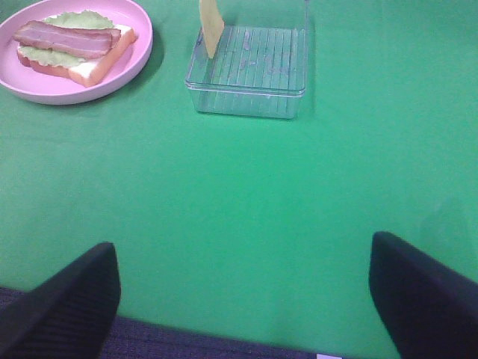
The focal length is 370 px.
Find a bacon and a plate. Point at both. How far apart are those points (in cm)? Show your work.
Bacon: at (80, 43), depth ~ 47.7 cm
Plate: at (30, 85), depth ~ 46.8 cm
Difference across the image ~ 8.0 cm
Depth difference = 47.7 - 46.8 = 0.9 cm
Total distance = sqrt(difference across the image**2 + depth difference**2) = sqrt(8.0**2 + 0.9**2) = 8.1 cm
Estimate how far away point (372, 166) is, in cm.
39.9
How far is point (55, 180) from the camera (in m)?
0.395
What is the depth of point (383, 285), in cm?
11.1
